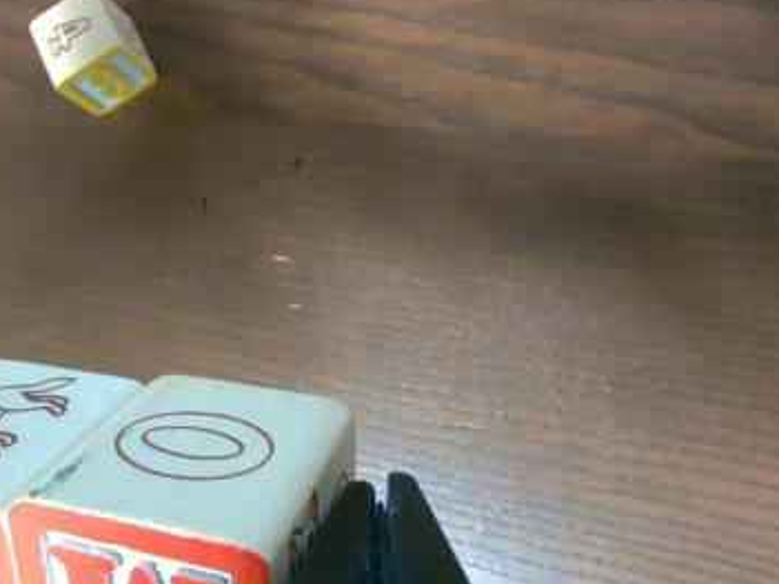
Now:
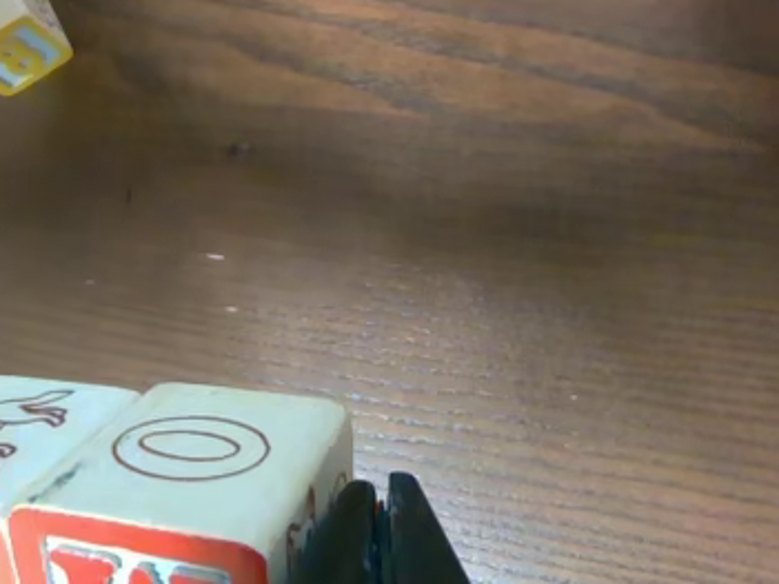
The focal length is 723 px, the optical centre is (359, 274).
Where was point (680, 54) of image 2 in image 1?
[710, 72]
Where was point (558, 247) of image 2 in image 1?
[593, 250]
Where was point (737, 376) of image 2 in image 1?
[763, 371]
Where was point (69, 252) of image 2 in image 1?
[152, 253]
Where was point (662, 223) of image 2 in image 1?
[692, 228]
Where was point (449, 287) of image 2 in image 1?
[492, 286]
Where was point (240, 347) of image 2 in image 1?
[302, 339]
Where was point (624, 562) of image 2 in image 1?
[654, 543]
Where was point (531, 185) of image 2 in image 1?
[569, 193]
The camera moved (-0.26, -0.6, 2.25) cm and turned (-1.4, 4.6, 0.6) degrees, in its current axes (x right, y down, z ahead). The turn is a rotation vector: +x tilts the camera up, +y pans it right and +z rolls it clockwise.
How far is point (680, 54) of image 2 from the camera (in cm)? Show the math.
Same point in image 1: (710, 72)
Lens distortion: small
With the camera's turn undone = (710, 72) rotated by (1.4, -4.6, -0.6) degrees = (641, 57)
Parallax in x = 641 - 680 = -39 px
Pixels from centre = 641 - 359 = 282 px
Depth = (focal length * move right - pixels from centre * move ahead) / parallax = (723 * (-0.26) - 282 * 2.25) / (-39) = (-187.98 - 634.5) / (-39) = -822.48 / (-39) = 21.1 cm
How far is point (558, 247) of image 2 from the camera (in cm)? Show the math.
Same point in image 1: (593, 250)
Lens distortion: small
With the camera's turn undone = (593, 250) rotated by (1.4, -4.6, -0.6) degrees = (530, 231)
Parallax in x = 530 - 558 = -28 px
Pixels from centre = 530 - 359 = 171 px
Depth = (focal length * move right - pixels from centre * move ahead) / parallax = (723 * (-0.26) - 171 * 2.25) / (-28) = (-187.98 - 384.75) / (-28) = -572.73 / (-28) = 20.5 cm
